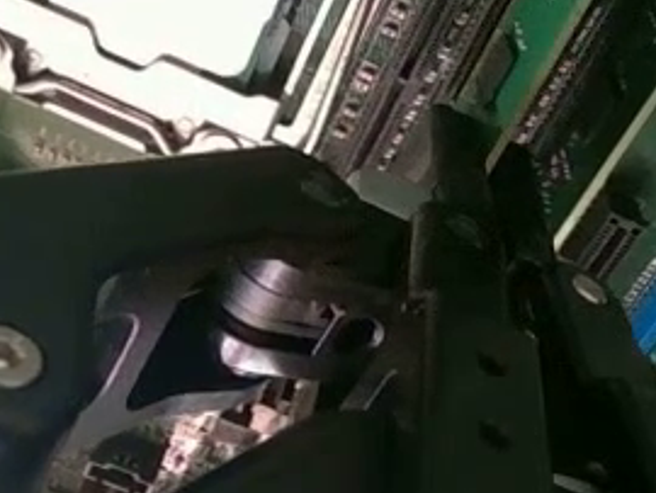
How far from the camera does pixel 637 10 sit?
0.16 metres

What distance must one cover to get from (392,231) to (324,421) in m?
0.04

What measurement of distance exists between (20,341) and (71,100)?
0.11m

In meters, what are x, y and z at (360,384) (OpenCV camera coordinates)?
(0.004, 0.015, 0.106)

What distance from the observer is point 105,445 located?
0.23 metres

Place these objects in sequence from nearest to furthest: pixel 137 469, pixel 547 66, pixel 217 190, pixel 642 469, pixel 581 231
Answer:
pixel 642 469
pixel 217 190
pixel 547 66
pixel 581 231
pixel 137 469

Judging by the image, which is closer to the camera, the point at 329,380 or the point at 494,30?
the point at 329,380

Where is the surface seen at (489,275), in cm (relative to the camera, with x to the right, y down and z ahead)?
(2.1, 0.4, 12.1)

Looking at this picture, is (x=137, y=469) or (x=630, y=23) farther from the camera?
(x=137, y=469)

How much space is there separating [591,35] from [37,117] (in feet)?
0.34

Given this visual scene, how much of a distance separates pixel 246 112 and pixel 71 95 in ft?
0.11

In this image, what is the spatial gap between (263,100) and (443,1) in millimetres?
37

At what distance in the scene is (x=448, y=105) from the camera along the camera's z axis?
17.3 cm

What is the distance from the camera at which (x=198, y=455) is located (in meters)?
0.23

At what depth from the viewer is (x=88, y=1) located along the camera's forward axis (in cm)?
16.7

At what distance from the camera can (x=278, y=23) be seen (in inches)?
6.52

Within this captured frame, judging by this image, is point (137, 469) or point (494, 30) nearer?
point (494, 30)

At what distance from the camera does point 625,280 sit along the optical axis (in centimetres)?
19.1

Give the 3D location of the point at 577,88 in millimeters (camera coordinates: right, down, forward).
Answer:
(44, -28, 166)

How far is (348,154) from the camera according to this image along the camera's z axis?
0.596 feet

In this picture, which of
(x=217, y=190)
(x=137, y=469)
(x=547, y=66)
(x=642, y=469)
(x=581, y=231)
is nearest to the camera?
(x=642, y=469)

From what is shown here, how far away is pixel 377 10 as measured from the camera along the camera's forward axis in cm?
16.6

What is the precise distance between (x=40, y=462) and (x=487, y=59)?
115mm
